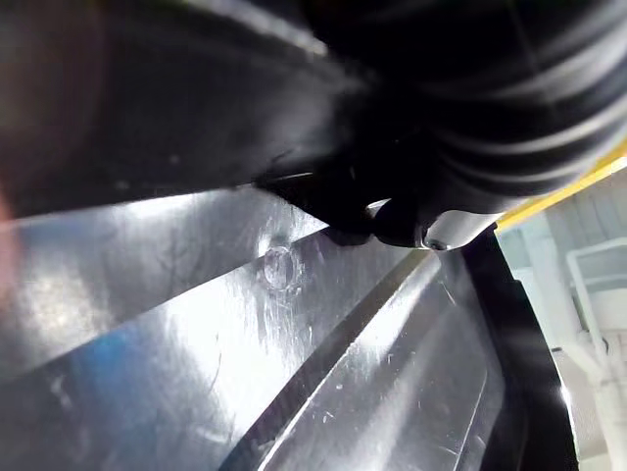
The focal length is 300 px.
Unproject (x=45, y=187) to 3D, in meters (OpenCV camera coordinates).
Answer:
(-0.059, -0.012, 0.064)

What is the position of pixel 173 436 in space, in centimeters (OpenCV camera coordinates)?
(-3.5, 4.6, 7.2)

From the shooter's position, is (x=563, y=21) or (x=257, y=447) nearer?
(x=563, y=21)

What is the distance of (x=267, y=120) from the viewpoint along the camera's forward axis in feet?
0.26

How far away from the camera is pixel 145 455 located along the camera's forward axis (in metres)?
0.07

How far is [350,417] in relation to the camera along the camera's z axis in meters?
0.11

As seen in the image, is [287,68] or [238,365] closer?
[287,68]

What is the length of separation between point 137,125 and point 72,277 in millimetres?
37

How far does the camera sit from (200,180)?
0.286 ft

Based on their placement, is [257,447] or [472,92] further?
[257,447]

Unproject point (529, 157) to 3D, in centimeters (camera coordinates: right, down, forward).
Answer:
(5.1, -2.1, 7.1)

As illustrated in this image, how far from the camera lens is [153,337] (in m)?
0.07

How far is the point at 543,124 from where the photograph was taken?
0.219 ft

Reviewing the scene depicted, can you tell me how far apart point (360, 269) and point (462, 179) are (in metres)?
0.06

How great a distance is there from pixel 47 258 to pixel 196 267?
3.2 centimetres

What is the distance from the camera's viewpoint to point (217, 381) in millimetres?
81

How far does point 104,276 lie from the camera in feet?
0.23

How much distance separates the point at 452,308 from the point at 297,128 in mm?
164

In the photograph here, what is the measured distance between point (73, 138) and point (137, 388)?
0.181 ft

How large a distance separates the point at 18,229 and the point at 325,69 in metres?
0.07

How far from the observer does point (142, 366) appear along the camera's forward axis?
7.0 centimetres
